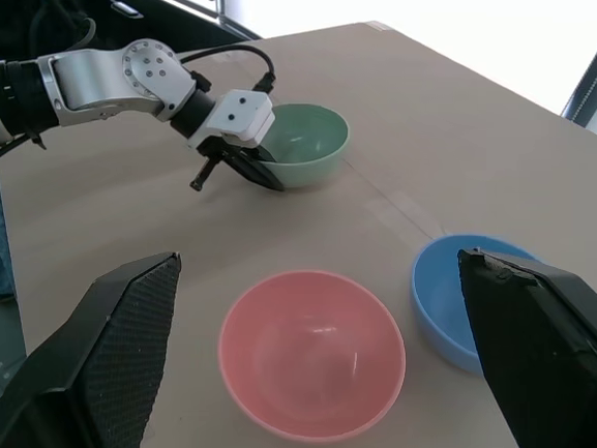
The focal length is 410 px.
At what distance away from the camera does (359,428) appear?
0.250 metres

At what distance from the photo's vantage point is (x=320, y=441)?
0.250m

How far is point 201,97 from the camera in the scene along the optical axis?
1.238 ft

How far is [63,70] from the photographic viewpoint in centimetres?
32.3

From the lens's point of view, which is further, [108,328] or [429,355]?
[429,355]

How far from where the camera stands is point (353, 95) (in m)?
0.649

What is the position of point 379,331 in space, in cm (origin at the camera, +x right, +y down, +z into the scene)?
(6.1, 8.2, 31.4)

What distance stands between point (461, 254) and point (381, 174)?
42.4cm

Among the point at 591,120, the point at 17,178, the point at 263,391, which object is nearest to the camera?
the point at 263,391

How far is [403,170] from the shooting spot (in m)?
0.525

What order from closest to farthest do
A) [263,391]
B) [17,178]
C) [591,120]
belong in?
[263,391]
[17,178]
[591,120]

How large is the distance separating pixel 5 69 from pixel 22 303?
0.197m

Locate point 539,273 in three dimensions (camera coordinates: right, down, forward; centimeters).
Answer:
(4.4, 0.9, 7.7)

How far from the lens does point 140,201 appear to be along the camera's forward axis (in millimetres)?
444

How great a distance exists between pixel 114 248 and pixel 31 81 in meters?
0.165

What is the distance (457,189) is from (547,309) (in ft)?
1.533

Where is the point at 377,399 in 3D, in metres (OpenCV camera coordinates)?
(0.053, 0.120, 0.280)

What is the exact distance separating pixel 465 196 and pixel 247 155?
266 millimetres

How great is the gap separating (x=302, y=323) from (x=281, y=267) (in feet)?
0.232

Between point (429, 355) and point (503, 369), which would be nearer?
point (503, 369)

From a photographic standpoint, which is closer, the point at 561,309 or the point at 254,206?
the point at 561,309

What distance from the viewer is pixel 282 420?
0.927 ft

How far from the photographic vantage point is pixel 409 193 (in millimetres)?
493
